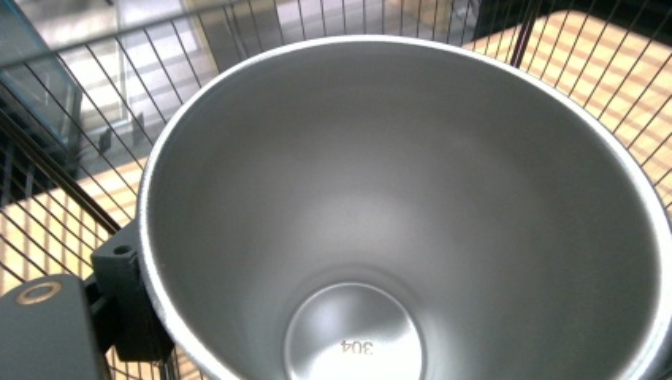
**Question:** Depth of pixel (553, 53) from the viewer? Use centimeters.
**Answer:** 41.9

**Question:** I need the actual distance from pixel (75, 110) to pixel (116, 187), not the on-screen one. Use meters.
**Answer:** 1.471

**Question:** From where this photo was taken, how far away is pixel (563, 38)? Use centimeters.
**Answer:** 43.8

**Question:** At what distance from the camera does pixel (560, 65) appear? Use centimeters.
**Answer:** 40.0

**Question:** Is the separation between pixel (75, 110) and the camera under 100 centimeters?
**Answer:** No.

